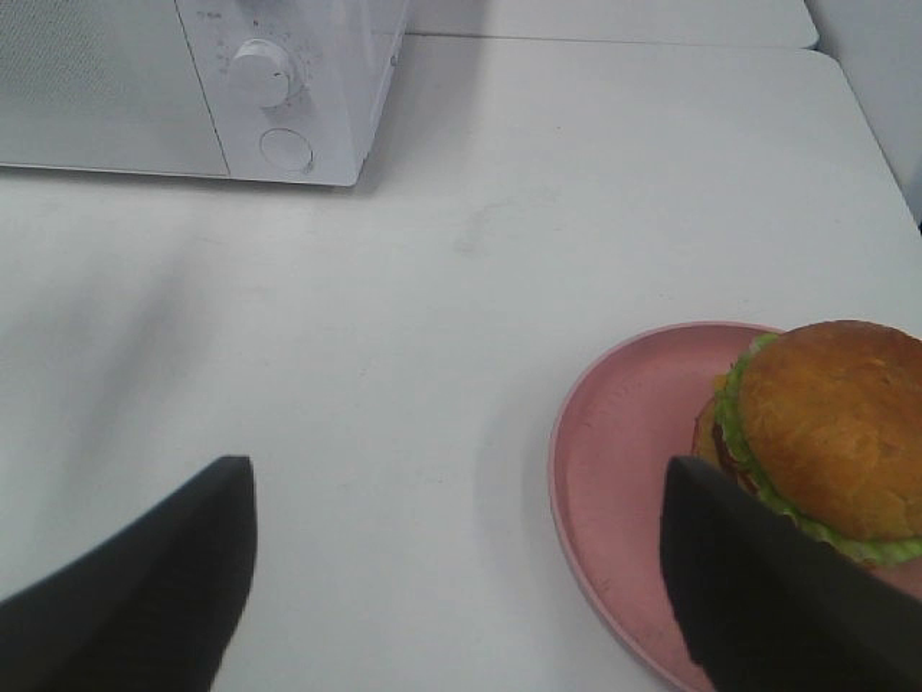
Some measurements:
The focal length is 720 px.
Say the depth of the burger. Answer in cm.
33.6 cm

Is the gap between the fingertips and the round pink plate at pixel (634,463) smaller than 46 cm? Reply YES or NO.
YES

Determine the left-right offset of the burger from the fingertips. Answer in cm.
right by 17.3 cm

